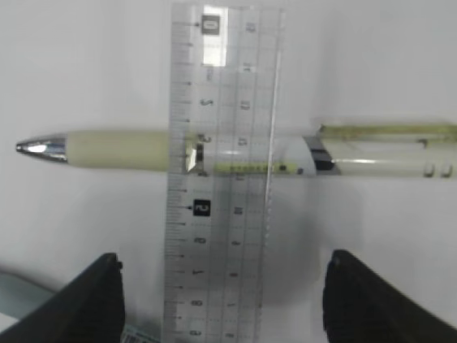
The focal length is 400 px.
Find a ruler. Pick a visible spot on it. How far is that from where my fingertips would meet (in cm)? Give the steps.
Where the fingertips would meet: at (222, 263), depth ≈ 12.1 cm
Ruler: at (225, 46), depth ≈ 10.9 cm
Forward = object depth − fingertip depth = 10.9 − 12.1 = -1.2 cm
Right of the fingertips ≈ 0.1 cm
Down from the fingertips ≈ -6.2 cm
Straight-line distance = √(forward² + right² + down²) = √((-1.2)² + 0.1² + (-6.2)²) = 6.3 cm
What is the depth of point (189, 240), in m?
0.118
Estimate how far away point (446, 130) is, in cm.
11.8
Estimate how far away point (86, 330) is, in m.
0.091
